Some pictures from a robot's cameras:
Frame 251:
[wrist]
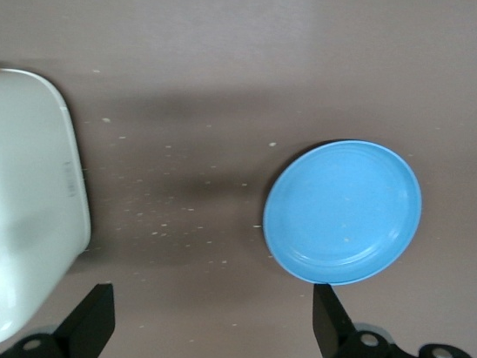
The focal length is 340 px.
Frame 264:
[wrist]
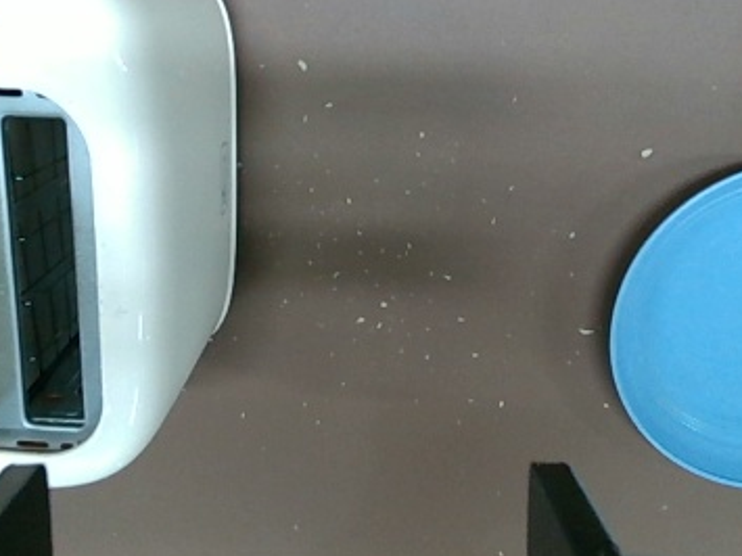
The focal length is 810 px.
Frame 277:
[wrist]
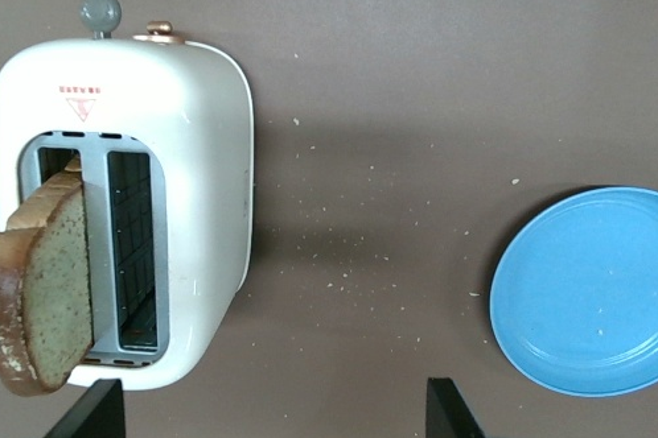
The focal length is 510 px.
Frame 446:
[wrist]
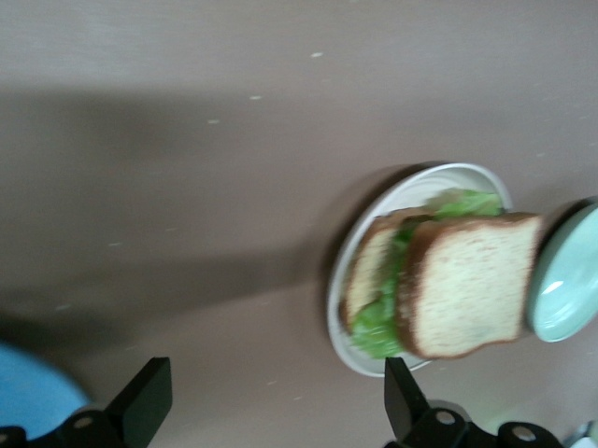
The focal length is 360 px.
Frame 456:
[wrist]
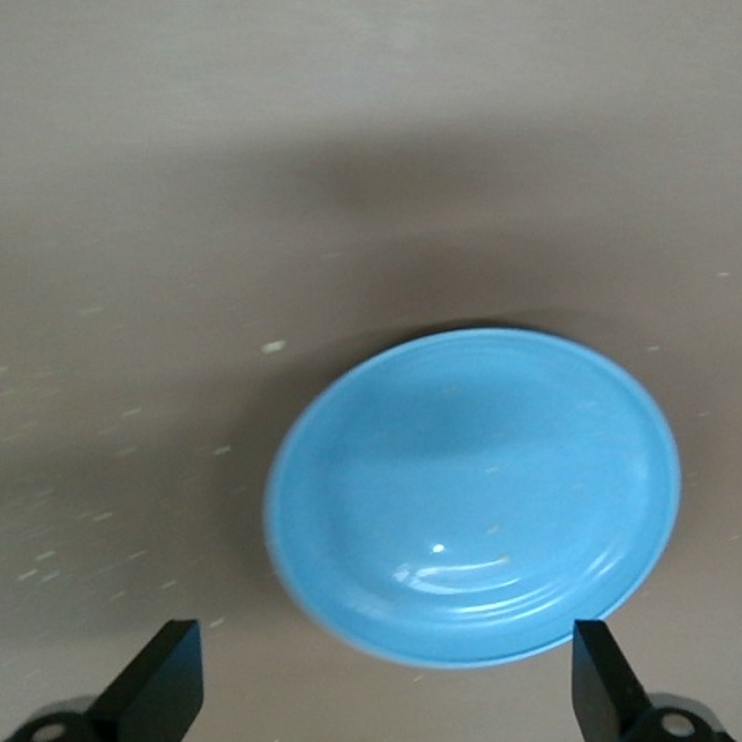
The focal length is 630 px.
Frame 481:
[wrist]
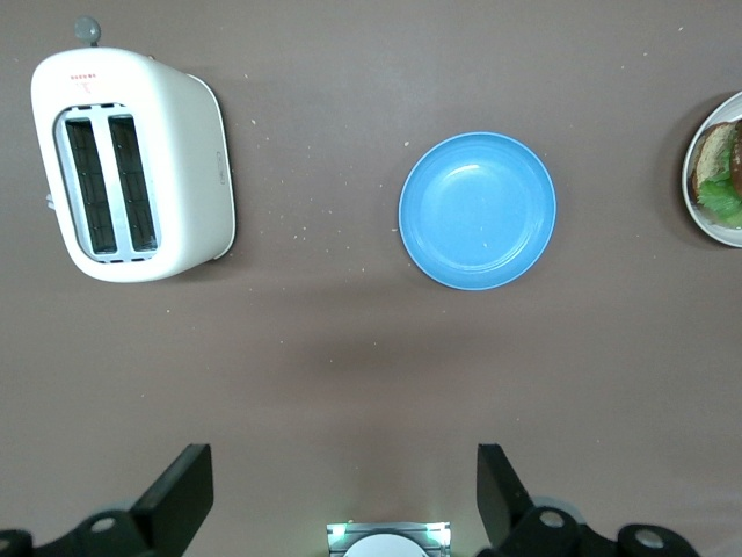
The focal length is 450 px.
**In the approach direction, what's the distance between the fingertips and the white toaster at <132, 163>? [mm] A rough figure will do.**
309 mm

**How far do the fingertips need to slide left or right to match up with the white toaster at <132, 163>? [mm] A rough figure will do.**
Left 240 mm

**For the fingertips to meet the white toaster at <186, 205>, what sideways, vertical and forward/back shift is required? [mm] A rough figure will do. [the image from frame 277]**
Left 61 mm, then up 45 mm, then forward 137 mm

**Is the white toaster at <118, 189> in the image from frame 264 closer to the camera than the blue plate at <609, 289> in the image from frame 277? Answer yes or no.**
Yes

